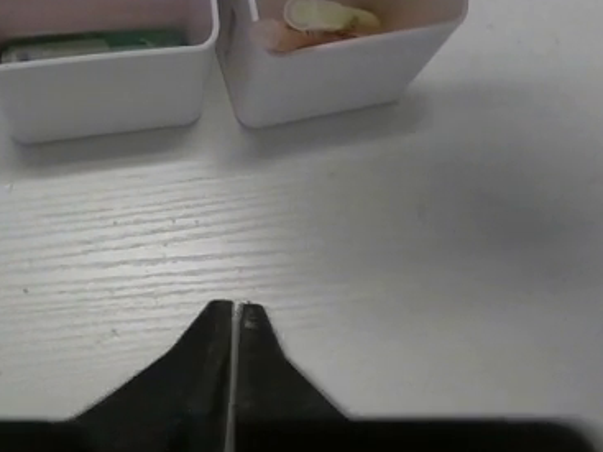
[request] From this vantage point, how far off is point (170,119)? Tell me briefly.
[reply] It's roughly 301 mm from the lens.
[request] What's the camera's distance to point (27,45)? Tell me briefly.
[reply] About 290 mm.
[request] Estimate the camera's range to the spot at (99,97). Tell me briefly.
[reply] About 265 mm from the camera.
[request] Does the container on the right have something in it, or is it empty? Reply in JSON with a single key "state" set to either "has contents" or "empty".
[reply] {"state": "has contents"}
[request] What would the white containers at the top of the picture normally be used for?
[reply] Holding or sorting small items
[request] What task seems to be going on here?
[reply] Possibly sorting items into bins
